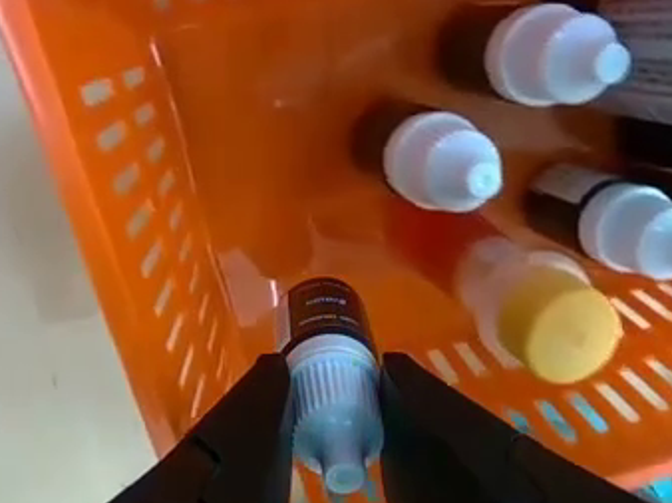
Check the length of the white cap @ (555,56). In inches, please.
about 0.9 inches
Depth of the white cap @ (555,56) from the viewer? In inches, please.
about 4.1 inches
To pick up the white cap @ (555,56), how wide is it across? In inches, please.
about 0.6 inches
